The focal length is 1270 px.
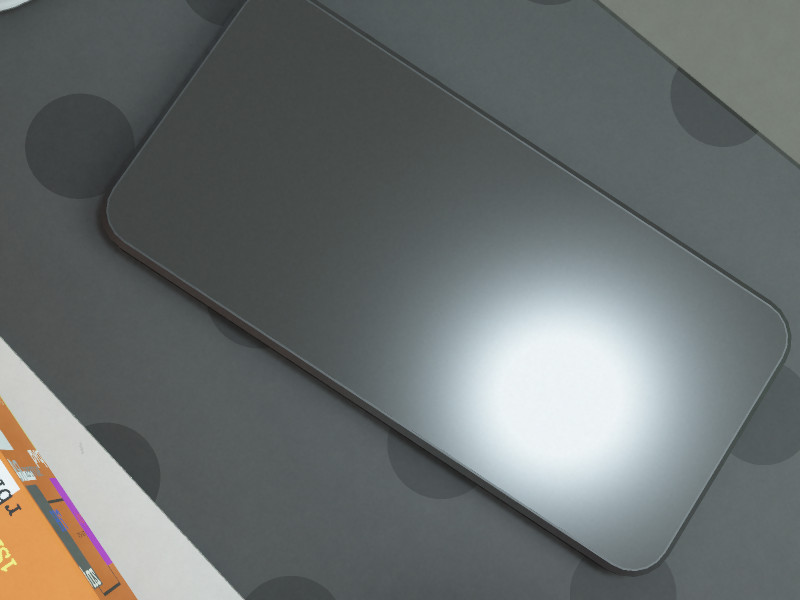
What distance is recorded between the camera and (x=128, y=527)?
0.299 metres

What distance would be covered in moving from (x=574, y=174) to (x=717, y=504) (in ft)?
0.291

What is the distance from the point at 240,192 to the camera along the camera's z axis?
1.000ft

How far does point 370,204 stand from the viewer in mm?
307

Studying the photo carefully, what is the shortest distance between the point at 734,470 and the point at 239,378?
124 millimetres

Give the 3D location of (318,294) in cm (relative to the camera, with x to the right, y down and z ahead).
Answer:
(-1.9, -0.1, 30.3)

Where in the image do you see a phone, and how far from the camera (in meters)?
(450, 279), 0.307 meters

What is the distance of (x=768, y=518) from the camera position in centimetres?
31.4

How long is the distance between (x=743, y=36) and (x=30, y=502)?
1.049 metres

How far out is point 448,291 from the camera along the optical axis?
0.306 m

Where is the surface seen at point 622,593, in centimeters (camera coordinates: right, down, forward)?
(5.4, 7.1, 30.9)

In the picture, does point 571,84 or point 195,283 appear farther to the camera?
point 571,84

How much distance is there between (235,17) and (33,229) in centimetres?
7.1

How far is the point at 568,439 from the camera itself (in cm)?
30.4

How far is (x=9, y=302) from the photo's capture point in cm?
30.5

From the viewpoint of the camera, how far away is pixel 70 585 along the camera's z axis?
0.257 metres

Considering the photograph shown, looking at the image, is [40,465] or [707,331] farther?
[707,331]
